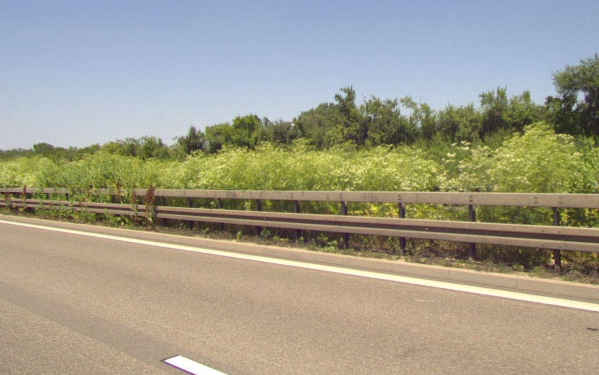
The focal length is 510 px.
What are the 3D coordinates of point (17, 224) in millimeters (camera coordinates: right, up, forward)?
(-10349, -1298, 19867)

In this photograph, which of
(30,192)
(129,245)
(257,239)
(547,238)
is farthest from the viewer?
(30,192)

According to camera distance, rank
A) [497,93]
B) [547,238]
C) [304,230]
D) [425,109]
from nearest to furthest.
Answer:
1. [547,238]
2. [304,230]
3. [497,93]
4. [425,109]

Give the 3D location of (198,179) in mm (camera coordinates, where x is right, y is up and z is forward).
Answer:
(-2550, 214, 13265)

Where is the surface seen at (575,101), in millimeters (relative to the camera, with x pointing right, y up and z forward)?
(18003, 5390, 31433)

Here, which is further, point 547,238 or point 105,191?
point 105,191

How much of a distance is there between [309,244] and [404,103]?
28.7 meters

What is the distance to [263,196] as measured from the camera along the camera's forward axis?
10998 millimetres

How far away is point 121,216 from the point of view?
49.8 feet

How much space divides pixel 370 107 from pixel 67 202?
28524mm

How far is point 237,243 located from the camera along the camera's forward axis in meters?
11.1

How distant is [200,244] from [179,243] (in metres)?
0.88

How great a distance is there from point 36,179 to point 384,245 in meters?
17.6

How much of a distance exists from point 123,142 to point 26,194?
179 ft

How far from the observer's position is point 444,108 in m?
36.2

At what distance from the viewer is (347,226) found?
30.1ft

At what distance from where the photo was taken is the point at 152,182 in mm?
14884

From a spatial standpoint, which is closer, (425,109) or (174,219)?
(174,219)

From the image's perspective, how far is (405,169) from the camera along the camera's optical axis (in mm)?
10648

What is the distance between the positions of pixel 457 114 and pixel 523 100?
4.60 metres

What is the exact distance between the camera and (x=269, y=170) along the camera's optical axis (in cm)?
1151

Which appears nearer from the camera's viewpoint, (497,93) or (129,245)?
(129,245)

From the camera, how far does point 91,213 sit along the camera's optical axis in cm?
1667
